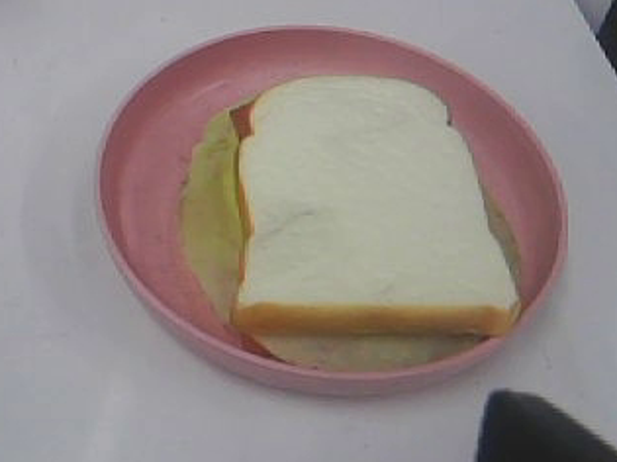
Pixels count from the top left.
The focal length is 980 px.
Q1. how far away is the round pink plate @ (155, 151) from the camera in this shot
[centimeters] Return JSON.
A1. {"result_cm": 45.7}

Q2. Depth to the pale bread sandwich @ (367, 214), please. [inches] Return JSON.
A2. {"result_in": 15.7}

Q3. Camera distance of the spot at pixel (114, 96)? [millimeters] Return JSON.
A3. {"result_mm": 496}

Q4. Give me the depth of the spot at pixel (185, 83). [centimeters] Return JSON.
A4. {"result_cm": 47.5}

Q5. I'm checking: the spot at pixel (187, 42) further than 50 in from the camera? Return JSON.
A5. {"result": false}

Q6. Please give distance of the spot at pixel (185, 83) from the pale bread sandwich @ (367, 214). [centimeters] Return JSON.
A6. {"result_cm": 13.2}

